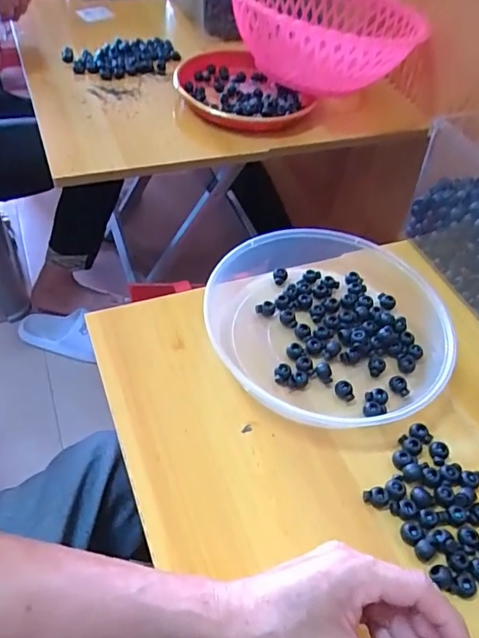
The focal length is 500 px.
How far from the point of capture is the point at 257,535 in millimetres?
384

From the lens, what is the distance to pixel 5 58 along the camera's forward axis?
1447 mm

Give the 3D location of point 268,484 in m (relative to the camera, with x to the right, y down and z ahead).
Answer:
(0.023, 0.135, 0.406)

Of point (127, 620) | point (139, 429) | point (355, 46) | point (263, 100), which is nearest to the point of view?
point (127, 620)

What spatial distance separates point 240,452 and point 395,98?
0.737 metres

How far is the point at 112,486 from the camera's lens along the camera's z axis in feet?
1.769

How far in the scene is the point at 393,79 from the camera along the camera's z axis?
864mm

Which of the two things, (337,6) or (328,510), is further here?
(337,6)

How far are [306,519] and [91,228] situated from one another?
77.3 centimetres

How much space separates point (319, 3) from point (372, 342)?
0.715 m

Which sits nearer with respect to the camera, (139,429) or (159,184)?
(139,429)

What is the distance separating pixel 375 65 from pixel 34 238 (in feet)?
3.209

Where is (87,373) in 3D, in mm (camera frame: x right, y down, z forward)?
(-329, 118, 1064)

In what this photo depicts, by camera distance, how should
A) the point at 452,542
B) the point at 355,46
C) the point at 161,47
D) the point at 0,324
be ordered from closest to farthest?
the point at 452,542 < the point at 355,46 < the point at 161,47 < the point at 0,324

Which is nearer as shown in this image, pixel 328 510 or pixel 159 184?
pixel 328 510

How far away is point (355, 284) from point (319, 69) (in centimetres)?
36.9

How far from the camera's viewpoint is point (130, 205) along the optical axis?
1.254 meters

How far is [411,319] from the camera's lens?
1.710 feet

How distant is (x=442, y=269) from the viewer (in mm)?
579

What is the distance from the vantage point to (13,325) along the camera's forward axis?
1.082 meters

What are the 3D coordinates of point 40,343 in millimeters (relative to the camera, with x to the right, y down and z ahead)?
(-428, 54, 1060)

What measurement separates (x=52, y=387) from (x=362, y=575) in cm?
92.0

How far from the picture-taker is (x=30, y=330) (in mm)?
1064
